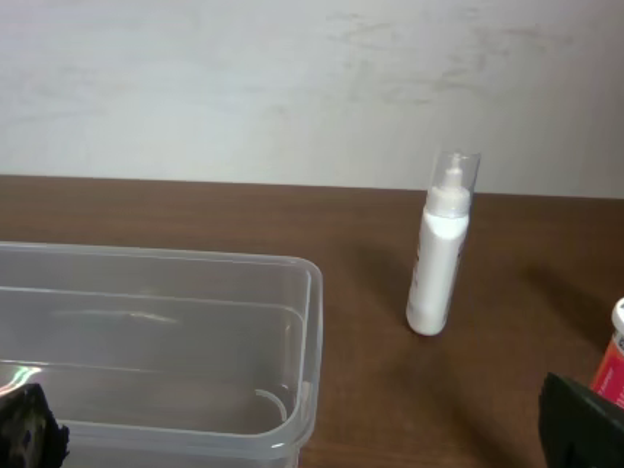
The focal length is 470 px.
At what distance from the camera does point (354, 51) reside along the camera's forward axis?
1.792 feet

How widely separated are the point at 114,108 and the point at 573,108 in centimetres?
55.8

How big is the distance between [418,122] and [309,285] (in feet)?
1.270

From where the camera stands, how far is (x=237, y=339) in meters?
0.299

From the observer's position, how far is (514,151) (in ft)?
1.953

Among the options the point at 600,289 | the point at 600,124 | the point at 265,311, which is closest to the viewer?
the point at 265,311

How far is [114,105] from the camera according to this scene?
0.591m

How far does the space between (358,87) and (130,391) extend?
42.0 centimetres

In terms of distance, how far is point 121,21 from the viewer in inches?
21.34

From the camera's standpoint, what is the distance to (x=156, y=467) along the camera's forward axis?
0.186m

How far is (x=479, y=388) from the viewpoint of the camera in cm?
32.5

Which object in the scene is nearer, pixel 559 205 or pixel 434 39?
pixel 434 39

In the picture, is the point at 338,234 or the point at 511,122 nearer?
the point at 338,234

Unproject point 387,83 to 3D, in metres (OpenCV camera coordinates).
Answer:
(0.087, -0.176, 0.562)

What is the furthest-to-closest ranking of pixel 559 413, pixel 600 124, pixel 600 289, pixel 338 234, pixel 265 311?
pixel 600 124
pixel 338 234
pixel 600 289
pixel 265 311
pixel 559 413

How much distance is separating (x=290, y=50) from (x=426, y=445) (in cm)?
44.0

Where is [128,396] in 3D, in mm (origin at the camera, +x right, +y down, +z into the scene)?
(-122, 108, 303)

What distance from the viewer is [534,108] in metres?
0.569

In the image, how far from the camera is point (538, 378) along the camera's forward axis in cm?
33.6

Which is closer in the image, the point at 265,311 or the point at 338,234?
the point at 265,311

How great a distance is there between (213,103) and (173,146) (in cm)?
8.1

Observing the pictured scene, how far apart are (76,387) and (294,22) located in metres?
0.435

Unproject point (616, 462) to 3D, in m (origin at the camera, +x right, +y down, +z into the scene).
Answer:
(0.044, 0.033, 0.071)
